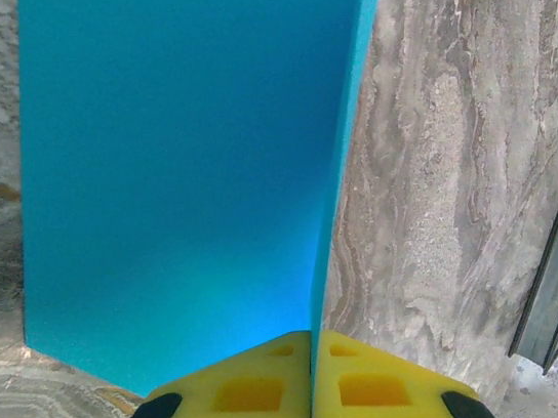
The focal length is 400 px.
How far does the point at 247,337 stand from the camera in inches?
5.15

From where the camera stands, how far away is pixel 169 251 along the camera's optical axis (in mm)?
104

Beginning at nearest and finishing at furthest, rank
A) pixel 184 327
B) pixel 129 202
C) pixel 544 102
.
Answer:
pixel 129 202
pixel 184 327
pixel 544 102

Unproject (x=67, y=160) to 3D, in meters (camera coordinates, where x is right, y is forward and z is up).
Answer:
(-0.042, 0.082, 0.010)

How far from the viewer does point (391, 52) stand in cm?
14.2

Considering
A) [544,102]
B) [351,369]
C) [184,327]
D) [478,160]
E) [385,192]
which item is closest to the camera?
[351,369]

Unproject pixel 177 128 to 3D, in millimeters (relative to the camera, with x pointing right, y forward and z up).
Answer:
(-23, 94, 19)

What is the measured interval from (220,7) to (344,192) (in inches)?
3.16

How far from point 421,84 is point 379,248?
7.3 cm

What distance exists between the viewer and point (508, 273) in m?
0.360

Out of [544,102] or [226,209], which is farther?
[544,102]

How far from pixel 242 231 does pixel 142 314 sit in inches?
1.33

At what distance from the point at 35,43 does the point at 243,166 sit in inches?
2.06

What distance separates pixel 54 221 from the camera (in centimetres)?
8.5

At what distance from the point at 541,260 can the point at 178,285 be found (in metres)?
0.473

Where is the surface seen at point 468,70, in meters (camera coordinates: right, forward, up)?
(0.091, 0.185, 0.067)

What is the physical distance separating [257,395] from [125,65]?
6.9 cm

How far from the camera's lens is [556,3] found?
0.769 feet

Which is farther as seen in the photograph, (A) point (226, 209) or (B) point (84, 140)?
(A) point (226, 209)

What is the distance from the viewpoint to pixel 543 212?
1.246 feet

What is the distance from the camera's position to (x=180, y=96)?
0.092m

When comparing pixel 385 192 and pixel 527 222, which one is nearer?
pixel 385 192

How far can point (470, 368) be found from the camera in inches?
14.71
